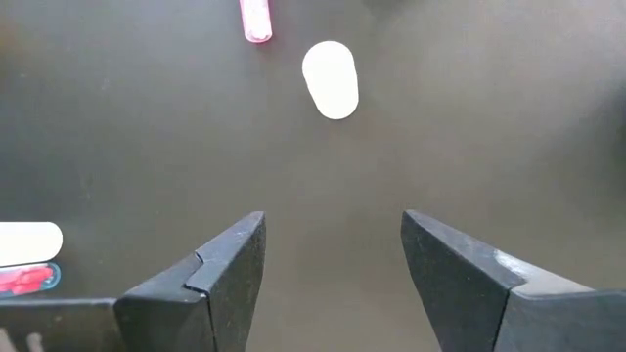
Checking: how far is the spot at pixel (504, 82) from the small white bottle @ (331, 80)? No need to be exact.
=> ~13 centimetres
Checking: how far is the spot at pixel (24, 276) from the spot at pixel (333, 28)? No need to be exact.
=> ~32 centimetres
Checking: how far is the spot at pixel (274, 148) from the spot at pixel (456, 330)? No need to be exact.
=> ~20 centimetres
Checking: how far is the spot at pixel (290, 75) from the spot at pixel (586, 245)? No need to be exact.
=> ~24 centimetres
